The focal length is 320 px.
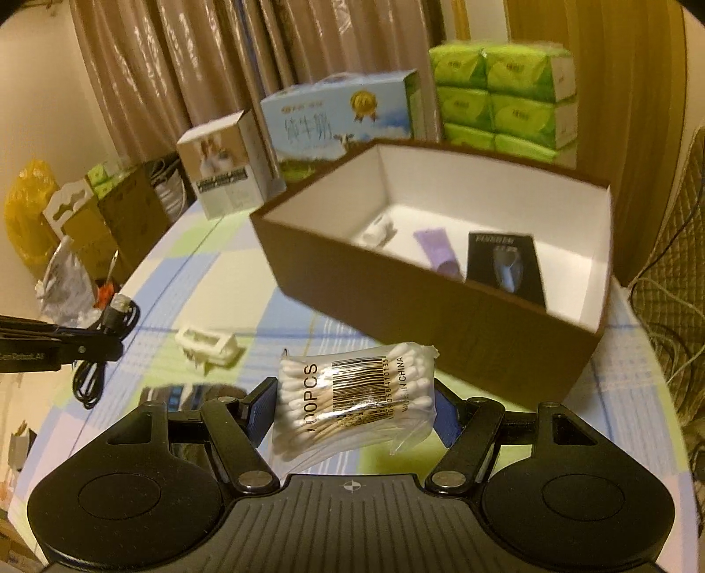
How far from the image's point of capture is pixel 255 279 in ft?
1.492

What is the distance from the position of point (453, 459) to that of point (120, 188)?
1421mm

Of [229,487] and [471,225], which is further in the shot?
[471,225]

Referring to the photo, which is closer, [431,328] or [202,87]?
[431,328]

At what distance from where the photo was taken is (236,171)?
0.567 meters

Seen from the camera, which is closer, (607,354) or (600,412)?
(600,412)

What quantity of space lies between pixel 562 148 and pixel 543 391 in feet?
1.397

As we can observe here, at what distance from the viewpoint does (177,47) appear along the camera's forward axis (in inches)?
40.23

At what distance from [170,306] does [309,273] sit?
0.268 meters

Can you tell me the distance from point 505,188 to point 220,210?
53.0 centimetres

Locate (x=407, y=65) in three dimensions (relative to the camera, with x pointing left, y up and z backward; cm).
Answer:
(-24.1, 101.9, -111.7)

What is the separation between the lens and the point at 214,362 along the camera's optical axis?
34.9 centimetres

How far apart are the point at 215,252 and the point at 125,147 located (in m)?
1.653

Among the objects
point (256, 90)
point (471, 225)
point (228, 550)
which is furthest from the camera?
point (256, 90)

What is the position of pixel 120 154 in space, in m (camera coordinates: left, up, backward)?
(1.365, 0.892, -1.444)

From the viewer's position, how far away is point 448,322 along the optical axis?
23.9 centimetres

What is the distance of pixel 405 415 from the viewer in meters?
0.117

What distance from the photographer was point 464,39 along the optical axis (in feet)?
2.176

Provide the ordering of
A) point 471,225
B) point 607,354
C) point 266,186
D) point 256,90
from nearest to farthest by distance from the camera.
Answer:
1. point 607,354
2. point 471,225
3. point 266,186
4. point 256,90

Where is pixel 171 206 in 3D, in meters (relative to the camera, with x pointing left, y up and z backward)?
(0.869, 0.476, -1.375)

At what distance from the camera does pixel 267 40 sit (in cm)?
103.7

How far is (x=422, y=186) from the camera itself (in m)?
0.458

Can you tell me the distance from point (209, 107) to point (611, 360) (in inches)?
67.63
